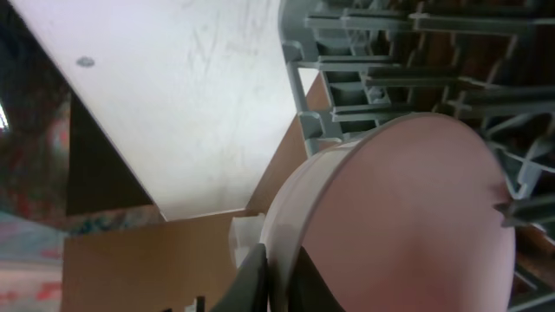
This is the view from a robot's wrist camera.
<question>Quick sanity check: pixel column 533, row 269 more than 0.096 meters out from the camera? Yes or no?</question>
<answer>Yes</answer>
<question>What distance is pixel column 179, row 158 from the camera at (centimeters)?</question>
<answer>67.7 centimeters</answer>
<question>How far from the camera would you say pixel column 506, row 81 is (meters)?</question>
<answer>0.185 meters</answer>
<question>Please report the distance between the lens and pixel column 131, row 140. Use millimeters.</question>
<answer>555 millimeters</answer>
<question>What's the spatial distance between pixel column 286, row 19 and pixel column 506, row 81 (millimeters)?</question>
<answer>236 millimeters</answer>
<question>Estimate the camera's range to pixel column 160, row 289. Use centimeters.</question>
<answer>112.6 centimeters</answer>
